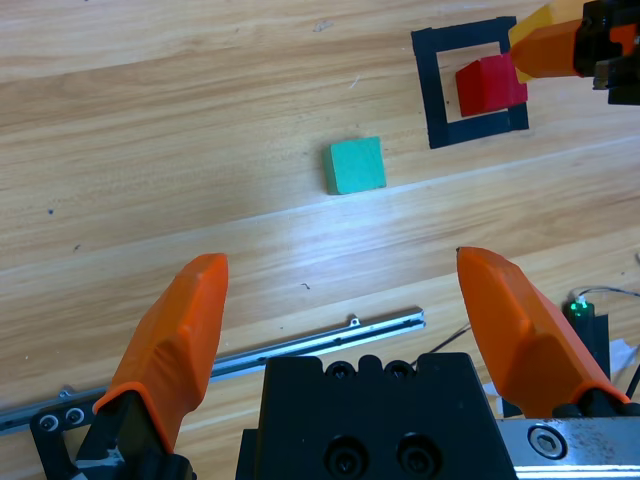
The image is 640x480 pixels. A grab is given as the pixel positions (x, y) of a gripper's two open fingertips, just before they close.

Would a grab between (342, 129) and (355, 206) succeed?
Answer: Yes

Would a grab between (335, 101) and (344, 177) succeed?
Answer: No

